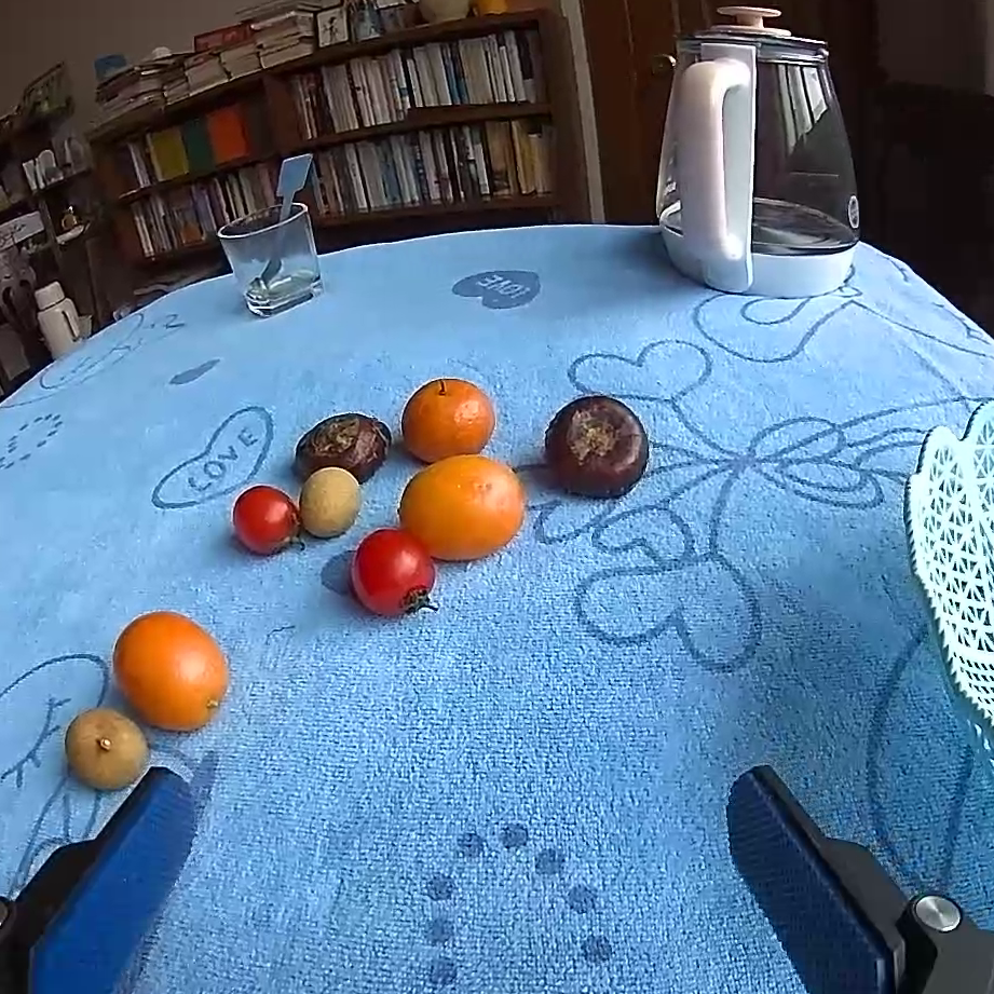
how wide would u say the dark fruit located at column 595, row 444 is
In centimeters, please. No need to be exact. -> 4 cm
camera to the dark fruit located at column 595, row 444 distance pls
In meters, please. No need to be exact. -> 0.25 m
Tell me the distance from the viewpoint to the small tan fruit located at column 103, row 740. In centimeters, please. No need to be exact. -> 18 cm
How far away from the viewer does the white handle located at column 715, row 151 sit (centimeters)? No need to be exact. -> 29 cm
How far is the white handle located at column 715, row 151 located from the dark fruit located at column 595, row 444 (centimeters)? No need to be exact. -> 21 cm
